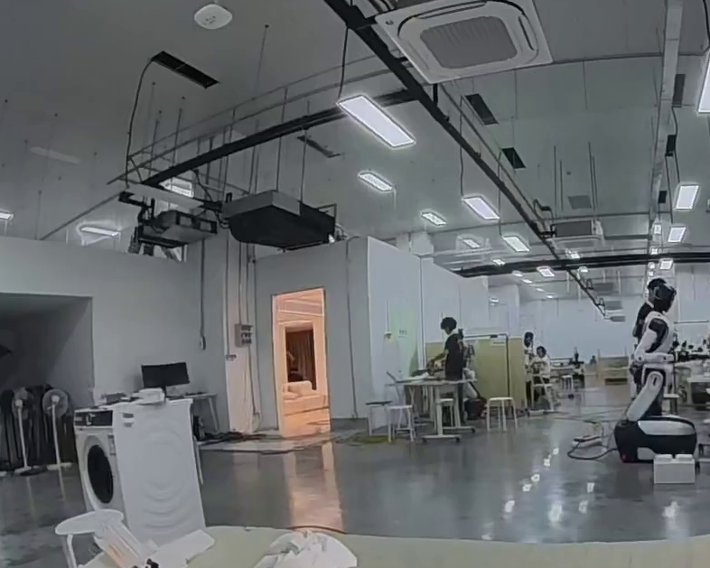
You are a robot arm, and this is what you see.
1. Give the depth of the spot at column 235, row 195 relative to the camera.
Approximately 869.5 centimeters.
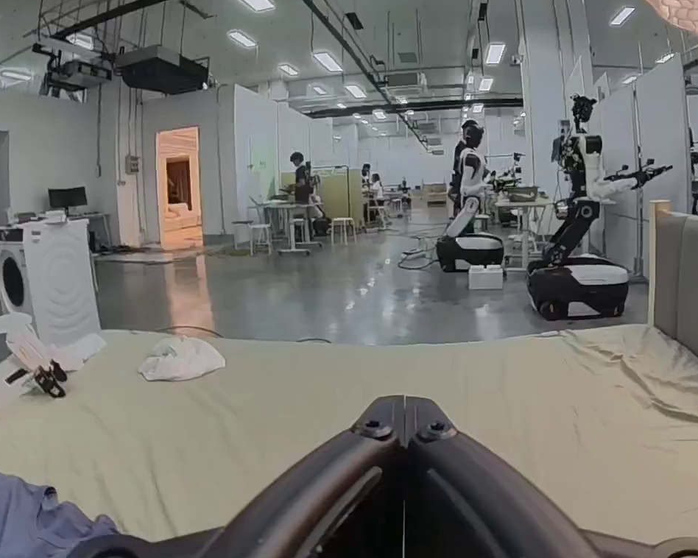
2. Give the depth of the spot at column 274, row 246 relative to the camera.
Approximately 657.2 centimeters.
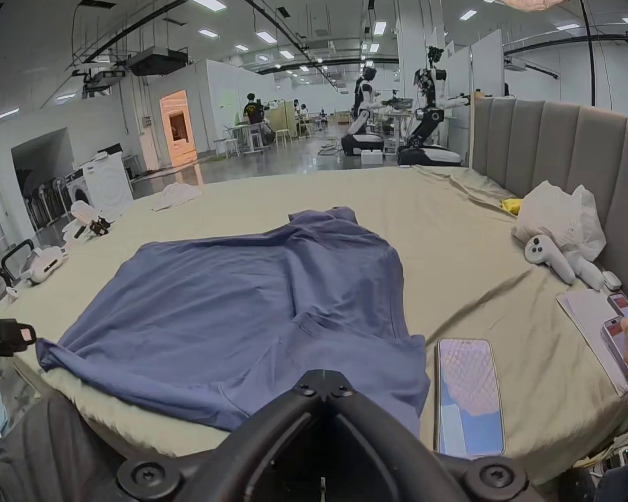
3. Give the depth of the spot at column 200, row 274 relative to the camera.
Approximately 47.3 centimeters.
